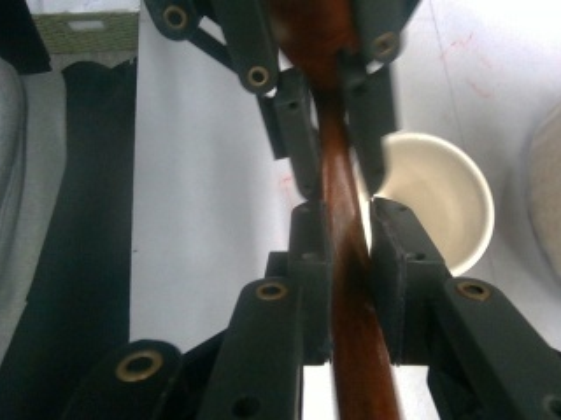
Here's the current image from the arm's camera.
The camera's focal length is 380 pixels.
| depth reading for the spoon near (x=360, y=350) | 3 in. |
| straight-line distance the small white cup near (x=435, y=186) to the spoon near (x=360, y=350) | 5 in. |
| depth at the small white cup near (x=435, y=186) | 7 in. |
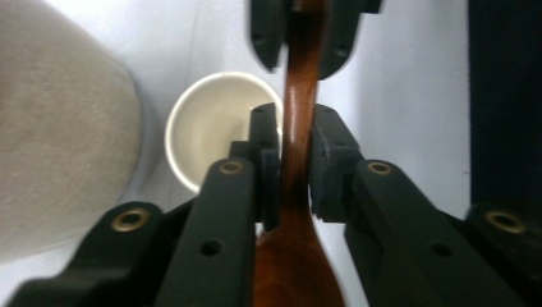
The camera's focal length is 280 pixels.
| depth reading for the small white cup near (x=212, y=124) | 7 in. |
| straight-line distance the point at (x=370, y=152) to the small white cup near (x=212, y=124) | 4 in. |
| depth at the point at (x=370, y=152) | 7 in. |
